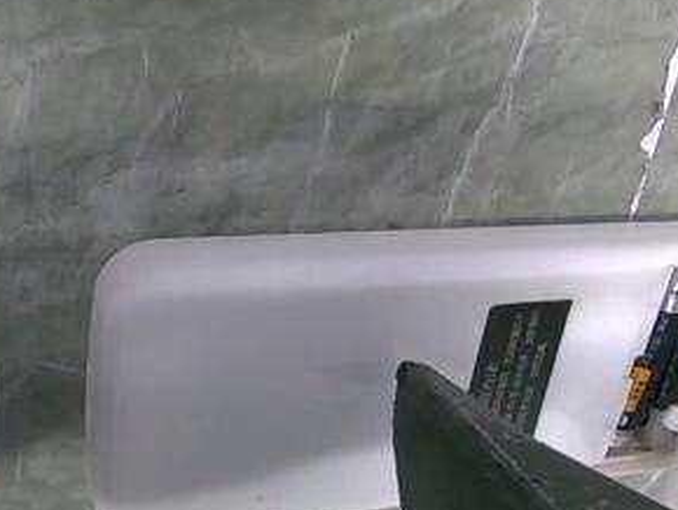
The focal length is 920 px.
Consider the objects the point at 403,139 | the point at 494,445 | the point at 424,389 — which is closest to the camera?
the point at 494,445

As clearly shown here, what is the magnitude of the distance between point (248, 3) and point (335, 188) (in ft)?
0.12

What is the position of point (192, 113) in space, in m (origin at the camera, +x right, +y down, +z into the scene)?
(-0.023, -0.022, 0.141)

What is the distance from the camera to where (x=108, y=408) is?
0.465 feet

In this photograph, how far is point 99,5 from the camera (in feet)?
0.42

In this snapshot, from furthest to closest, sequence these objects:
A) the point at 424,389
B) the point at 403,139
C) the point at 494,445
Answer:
the point at 403,139
the point at 424,389
the point at 494,445

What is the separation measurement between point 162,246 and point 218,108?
0.02m

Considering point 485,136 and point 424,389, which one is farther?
point 485,136

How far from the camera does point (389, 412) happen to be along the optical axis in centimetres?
16.1

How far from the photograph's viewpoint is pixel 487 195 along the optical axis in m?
0.17

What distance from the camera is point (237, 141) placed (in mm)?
146

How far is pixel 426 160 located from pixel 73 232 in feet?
0.20

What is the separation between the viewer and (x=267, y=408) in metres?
0.15

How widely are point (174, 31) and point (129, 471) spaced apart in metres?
0.07

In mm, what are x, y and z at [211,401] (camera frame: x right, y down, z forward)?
(-21, 23, 145)

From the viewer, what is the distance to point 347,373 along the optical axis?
15.3cm

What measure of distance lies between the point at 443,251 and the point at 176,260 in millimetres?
45

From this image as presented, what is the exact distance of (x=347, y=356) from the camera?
15.2 centimetres

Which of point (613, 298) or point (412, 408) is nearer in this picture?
point (412, 408)

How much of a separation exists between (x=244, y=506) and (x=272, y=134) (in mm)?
64

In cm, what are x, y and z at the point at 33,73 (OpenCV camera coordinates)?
(-4.4, -2.6, 12.8)

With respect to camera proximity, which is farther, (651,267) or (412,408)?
(651,267)

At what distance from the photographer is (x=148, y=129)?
13.9 cm
